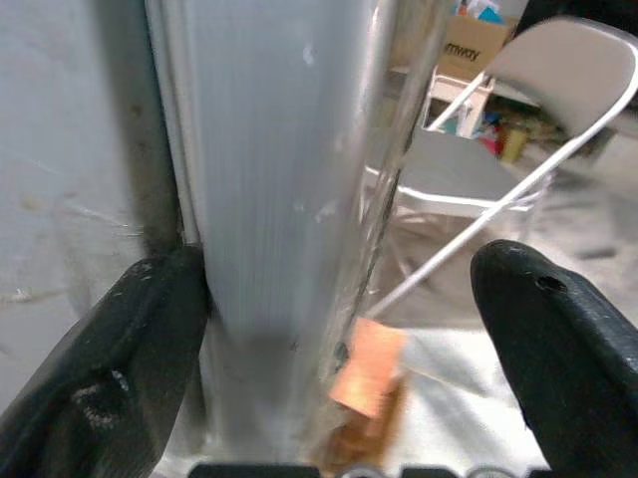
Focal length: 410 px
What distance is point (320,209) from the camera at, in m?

Looks like 0.080 m.

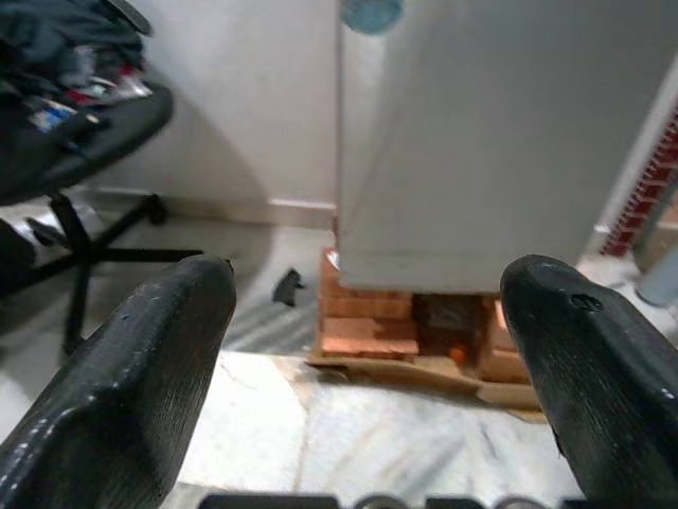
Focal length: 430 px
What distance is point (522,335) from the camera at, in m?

Looks like 0.092 m.

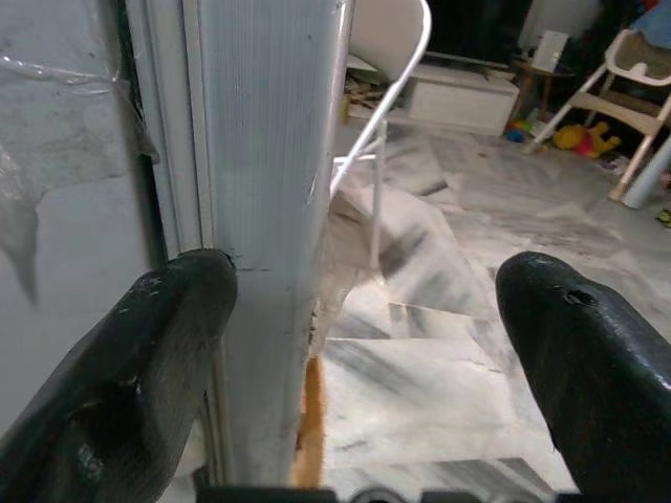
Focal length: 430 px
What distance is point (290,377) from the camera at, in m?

Looks like 0.155 m.

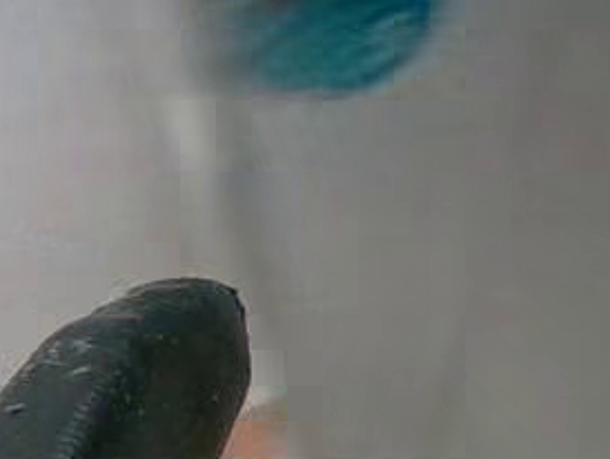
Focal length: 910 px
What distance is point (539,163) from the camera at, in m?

Looks like 0.361 m.

